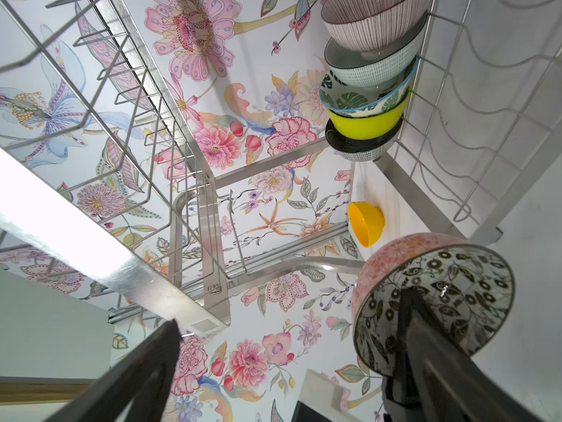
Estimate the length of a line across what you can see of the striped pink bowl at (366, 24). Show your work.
Actual size: about 8.3 cm
Opposite edges: (326, 25), (413, 25)
Size in pixels = 413 - 326 = 87 px
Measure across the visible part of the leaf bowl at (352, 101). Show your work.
Actual size: about 10.9 cm
Opposite edges: (319, 97), (407, 86)
Size in pixels = sqrt((407 - 319)^2 + (97 - 86)^2) = 89 px
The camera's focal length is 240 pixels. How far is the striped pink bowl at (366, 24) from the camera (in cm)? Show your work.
Distance = focal length * actual size / size in pixels = 240 * 8.3 / 87 = 22.9 cm
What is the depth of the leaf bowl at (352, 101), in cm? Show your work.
Distance = focal length * actual size / size in pixels = 240 * 10.9 / 89 = 29.4 cm
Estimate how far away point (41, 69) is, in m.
0.356
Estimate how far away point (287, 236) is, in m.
0.900
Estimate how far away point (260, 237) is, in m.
0.853
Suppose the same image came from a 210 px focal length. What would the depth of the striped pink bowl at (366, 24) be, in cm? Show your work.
Distance = focal length * actual size / size in pixels = 210 * 8.3 / 87 = 20.0 cm
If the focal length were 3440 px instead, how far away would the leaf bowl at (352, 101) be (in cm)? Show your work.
Distance = focal length * actual size / size in pixels = 3440 * 10.9 / 89 = 421.3 cm
